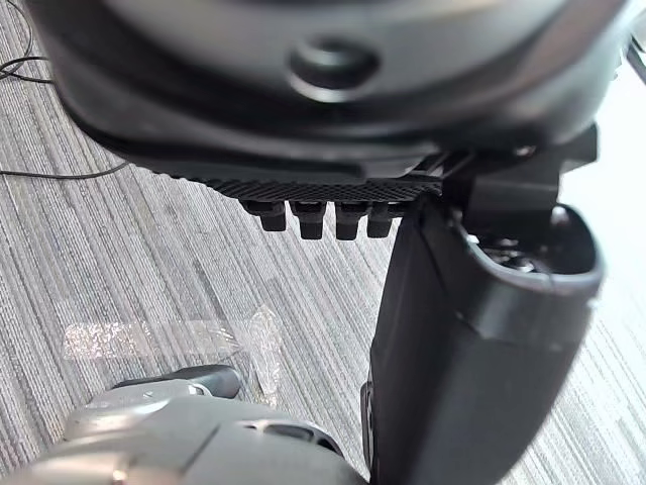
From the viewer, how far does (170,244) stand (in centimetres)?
59.6

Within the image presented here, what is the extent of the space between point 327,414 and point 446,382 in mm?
616

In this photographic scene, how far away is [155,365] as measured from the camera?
551 millimetres

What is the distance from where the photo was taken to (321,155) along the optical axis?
0.166 feet

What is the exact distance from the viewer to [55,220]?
570 millimetres

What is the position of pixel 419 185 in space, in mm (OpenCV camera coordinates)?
(17, -15, 63)

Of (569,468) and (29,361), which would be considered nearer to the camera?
(29,361)

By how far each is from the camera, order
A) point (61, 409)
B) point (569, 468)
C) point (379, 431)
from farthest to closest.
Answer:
point (569, 468), point (61, 409), point (379, 431)

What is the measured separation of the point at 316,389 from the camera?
0.593 meters

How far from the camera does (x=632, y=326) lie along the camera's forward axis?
895 mm

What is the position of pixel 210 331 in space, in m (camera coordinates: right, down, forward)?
(-0.240, 0.140, 0.574)

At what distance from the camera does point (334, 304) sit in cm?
63.7

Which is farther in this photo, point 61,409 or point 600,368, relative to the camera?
point 600,368

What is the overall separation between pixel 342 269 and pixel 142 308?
1.297 ft

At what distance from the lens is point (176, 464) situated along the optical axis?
81 mm

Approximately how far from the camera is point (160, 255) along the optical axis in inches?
23.19

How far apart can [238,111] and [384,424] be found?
0.064 m

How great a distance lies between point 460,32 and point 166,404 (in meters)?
0.152

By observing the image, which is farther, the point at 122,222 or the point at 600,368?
the point at 600,368

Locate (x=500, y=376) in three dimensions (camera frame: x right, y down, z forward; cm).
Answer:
(2.4, 1.7, 4.5)

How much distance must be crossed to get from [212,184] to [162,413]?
0.092m

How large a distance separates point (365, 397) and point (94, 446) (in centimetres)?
8.0

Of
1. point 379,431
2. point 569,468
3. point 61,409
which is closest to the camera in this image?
point 379,431
